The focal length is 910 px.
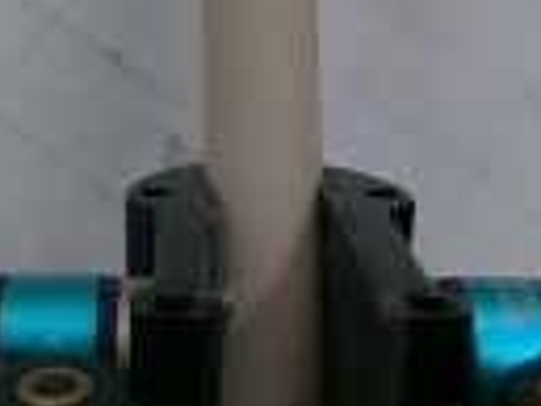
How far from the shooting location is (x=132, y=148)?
14.5cm

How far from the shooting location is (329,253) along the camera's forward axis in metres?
0.09

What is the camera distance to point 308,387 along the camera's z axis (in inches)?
3.42

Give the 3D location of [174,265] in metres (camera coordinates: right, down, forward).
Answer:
(-0.008, 0.005, 0.075)

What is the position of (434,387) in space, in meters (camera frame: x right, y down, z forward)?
(0.012, 0.014, 0.071)

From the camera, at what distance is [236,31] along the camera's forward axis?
0.09 meters

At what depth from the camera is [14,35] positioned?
14.7 cm

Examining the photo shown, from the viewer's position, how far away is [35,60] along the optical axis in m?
0.15

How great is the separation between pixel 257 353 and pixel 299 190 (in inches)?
0.62

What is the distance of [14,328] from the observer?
75mm

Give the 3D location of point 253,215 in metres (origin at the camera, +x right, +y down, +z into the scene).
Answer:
(-0.002, 0.001, 0.085)

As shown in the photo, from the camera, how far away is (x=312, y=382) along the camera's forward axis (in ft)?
0.28

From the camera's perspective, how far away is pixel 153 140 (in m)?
0.15
